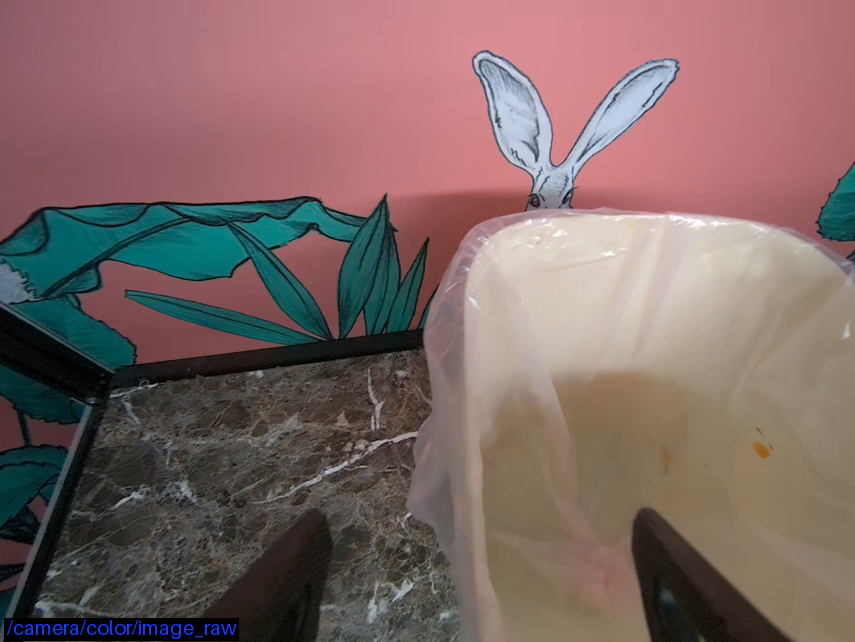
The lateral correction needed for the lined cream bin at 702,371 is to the right.
